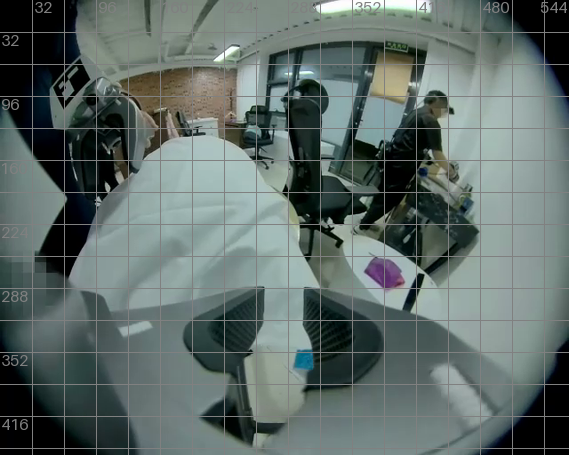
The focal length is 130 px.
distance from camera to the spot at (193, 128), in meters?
2.7
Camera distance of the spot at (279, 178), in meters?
2.2
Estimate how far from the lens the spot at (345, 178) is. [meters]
2.5
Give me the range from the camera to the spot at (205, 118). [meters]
3.1
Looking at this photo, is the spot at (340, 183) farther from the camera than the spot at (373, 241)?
Yes.
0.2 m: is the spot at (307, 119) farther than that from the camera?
Yes.
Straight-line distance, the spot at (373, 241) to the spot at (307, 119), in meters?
0.8
